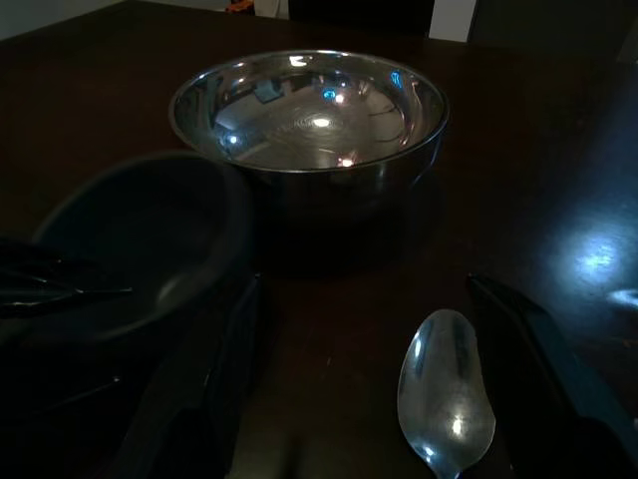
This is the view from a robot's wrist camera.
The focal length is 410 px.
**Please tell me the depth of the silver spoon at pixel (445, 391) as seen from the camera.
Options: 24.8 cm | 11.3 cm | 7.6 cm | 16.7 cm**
16.7 cm

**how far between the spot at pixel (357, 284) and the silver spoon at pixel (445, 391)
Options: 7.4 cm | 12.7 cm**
7.4 cm

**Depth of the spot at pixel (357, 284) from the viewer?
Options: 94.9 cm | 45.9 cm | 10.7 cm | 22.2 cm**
22.2 cm

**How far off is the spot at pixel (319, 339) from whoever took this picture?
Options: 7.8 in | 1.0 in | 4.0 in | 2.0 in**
7.8 in

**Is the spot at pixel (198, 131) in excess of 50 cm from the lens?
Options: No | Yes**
No

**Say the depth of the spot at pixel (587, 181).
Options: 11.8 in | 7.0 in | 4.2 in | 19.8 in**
11.8 in

